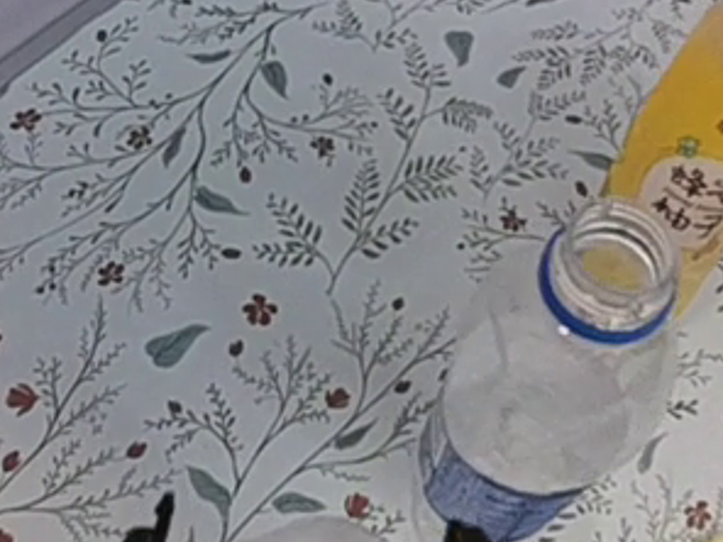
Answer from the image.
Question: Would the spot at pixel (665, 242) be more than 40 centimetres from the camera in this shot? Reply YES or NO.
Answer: NO

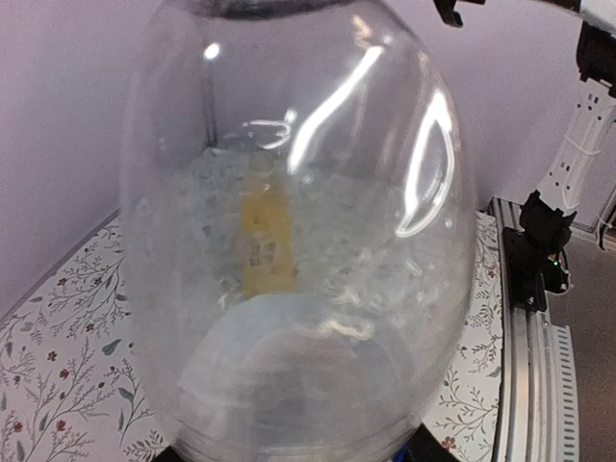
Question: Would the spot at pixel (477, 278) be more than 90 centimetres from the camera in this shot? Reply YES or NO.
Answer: NO

